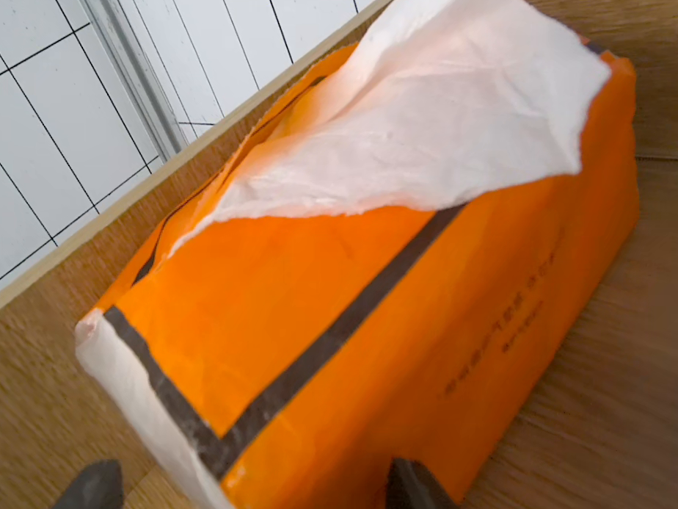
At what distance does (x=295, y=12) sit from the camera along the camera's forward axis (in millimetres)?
371

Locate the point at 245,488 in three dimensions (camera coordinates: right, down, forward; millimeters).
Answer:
(-14, 32, 74)

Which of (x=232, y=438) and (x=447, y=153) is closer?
(x=232, y=438)

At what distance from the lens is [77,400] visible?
0.486ft

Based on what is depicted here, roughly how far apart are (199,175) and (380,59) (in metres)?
0.075

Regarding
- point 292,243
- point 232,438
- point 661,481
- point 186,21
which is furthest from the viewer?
point 186,21

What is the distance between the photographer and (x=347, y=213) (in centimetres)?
10.3

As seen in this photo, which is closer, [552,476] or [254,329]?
[254,329]

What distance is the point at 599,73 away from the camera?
123 millimetres

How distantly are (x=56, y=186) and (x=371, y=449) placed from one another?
0.565 meters

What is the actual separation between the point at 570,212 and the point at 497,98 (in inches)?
1.30

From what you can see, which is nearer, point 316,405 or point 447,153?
point 316,405

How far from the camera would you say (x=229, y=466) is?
0.245 ft

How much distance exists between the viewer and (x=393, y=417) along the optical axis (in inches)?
3.66

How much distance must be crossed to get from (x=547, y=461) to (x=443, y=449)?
43 millimetres

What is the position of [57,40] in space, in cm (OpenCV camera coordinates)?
(-31.9, -22.6, 49.7)

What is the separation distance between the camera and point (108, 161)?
571mm

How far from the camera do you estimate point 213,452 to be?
0.075 metres

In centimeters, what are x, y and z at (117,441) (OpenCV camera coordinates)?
(-7.5, 5.9, 16.2)

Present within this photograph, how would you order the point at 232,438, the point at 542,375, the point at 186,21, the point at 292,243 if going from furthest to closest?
the point at 186,21
the point at 542,375
the point at 292,243
the point at 232,438

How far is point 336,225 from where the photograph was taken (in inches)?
3.94

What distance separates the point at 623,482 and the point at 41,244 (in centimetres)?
57.9
